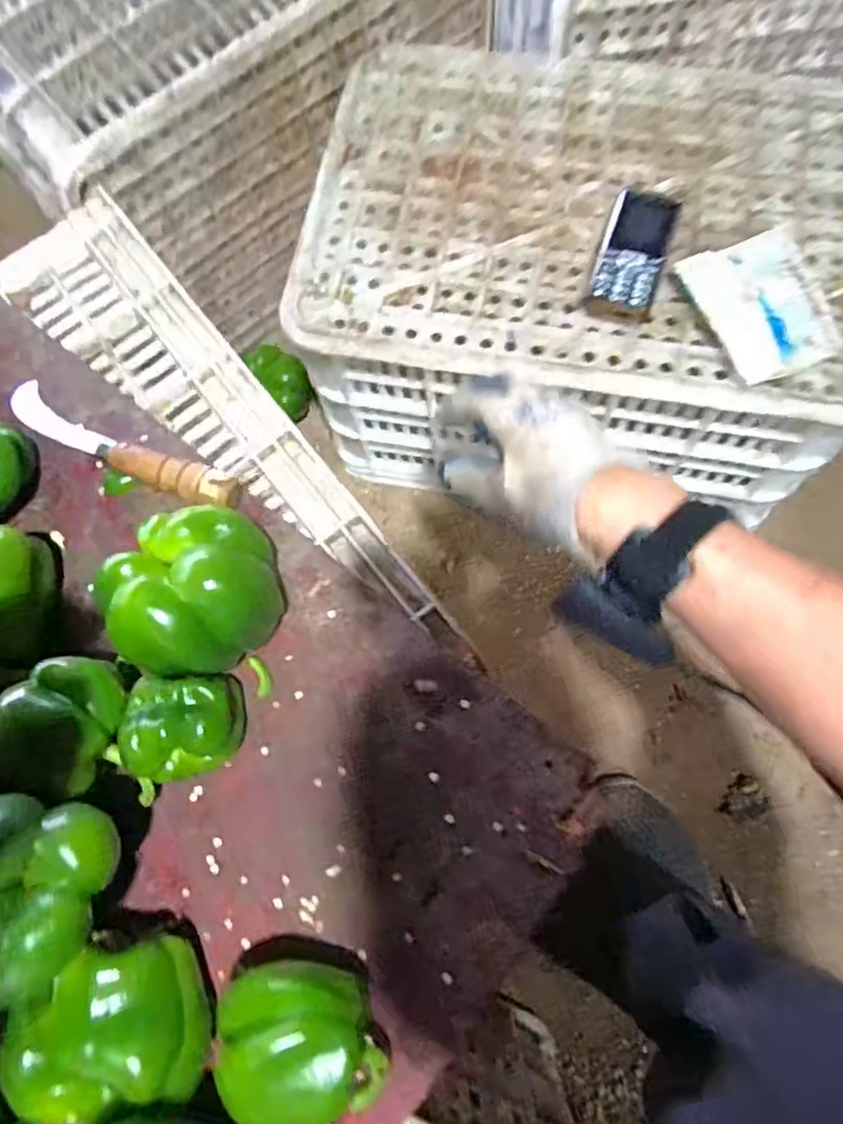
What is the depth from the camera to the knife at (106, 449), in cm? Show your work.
Opposite edges: (11, 395), (236, 505)
True size across the view ≈ 16.7 cm
Size in pixels = √((236 − 11)² + (505 − 395)²) = 250 px
Focal length ≈ 660 px
Depth = focal length × true size / size in pixels = 660 × 16.7 / 250 = 44.1 cm
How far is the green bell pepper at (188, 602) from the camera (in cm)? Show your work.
Opposite edges: (92, 591), (285, 592)
True size across the view ≈ 11.2 cm
Size in pixels = √((285 − 92)² + (592 − 591)²) = 193 px
Depth = focal length × true size / size in pixels = 660 × 11.2 / 193 = 38.3 cm
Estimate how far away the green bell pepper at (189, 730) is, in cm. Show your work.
Opposite edges: (118, 730), (245, 730)
True size across the view ≈ 7.3 cm
Size in pixels = 245 − 118 = 127 px
Depth = focal length × true size / size in pixels = 660 × 7.3 / 127 = 37.9 cm
